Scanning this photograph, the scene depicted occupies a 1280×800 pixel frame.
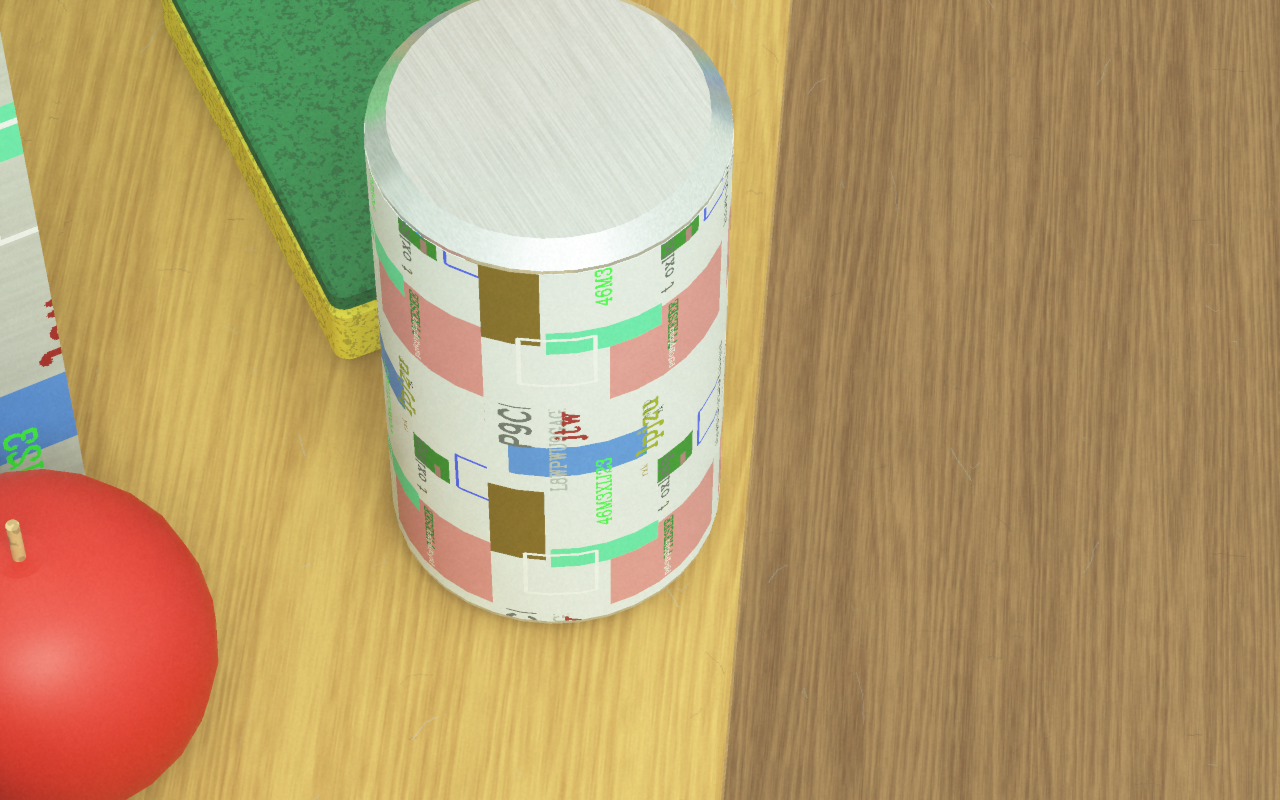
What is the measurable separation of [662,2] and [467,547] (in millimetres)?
168

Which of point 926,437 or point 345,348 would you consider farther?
point 926,437

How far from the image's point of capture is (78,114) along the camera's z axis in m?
0.854

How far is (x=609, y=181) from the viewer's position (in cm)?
68.8

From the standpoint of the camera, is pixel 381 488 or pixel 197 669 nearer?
pixel 197 669

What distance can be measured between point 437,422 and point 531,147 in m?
0.065

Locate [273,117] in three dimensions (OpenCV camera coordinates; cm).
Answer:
(-7.7, -5.9, 82.3)

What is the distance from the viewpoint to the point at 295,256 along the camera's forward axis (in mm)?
817

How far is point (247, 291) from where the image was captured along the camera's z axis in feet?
2.710

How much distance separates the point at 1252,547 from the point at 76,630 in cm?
117.8

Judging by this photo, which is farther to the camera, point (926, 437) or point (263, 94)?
point (926, 437)

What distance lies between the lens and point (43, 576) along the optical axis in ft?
2.333

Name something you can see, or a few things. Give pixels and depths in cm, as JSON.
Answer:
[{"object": "can", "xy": [552, 300], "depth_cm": 68.8}]

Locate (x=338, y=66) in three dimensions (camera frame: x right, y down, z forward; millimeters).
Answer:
(-64, -71, 831)

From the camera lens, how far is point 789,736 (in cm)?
176.0

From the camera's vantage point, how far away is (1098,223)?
1.932 metres

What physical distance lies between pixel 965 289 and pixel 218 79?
1.106m

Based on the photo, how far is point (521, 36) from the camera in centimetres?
70.7
